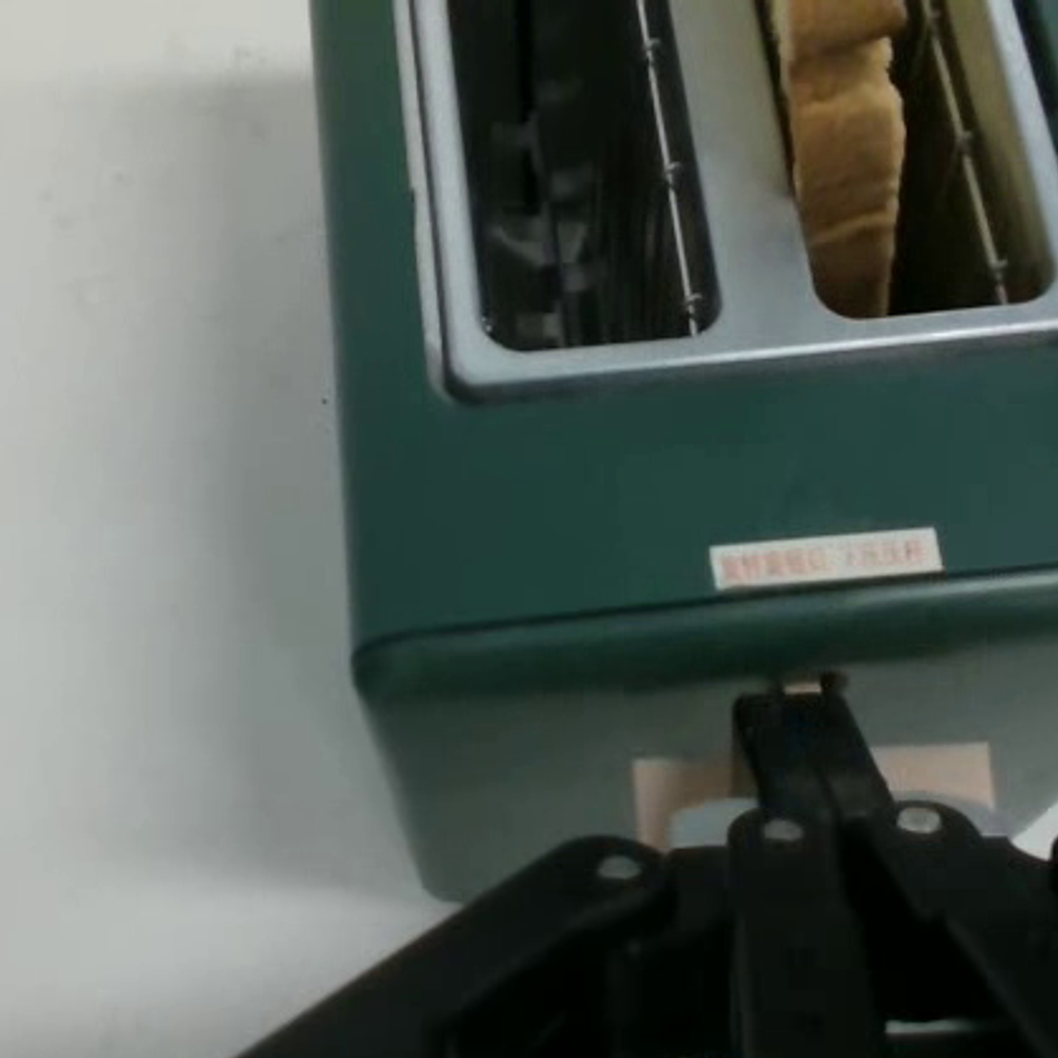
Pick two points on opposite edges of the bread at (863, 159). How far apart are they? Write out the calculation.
Real size ≈ 1.5 cm
Edge pixels: (794, 159), (902, 159)
Size in pixels = 902 - 794 = 108 px
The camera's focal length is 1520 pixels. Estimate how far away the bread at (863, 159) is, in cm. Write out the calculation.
Depth = focal length · real size / size in pixels = 1520 · 1.5 / 108 = 21.1 cm
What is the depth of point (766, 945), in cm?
12.4
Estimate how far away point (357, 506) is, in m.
0.210
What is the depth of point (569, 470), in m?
0.208
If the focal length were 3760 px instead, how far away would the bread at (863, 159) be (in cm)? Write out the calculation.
Depth = focal length · real size / size in pixels = 3760 · 1.5 / 108 = 52.2 cm
